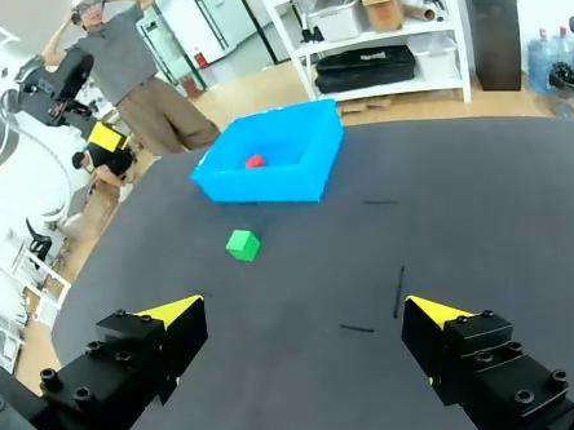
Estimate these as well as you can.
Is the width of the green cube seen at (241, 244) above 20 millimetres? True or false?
True
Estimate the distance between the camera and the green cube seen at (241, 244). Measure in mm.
351 millimetres
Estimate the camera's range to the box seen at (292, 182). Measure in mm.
367 millimetres
